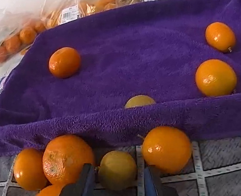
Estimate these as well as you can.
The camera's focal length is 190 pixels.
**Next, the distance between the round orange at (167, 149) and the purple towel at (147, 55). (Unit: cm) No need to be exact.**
approximately 13 cm

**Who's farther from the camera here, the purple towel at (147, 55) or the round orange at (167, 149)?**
the purple towel

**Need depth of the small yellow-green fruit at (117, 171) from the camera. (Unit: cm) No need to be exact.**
approximately 11 cm

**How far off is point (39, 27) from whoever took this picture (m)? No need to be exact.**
approximately 0.39 m

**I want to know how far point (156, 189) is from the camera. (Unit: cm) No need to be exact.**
approximately 8 cm

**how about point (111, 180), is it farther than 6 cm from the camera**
yes

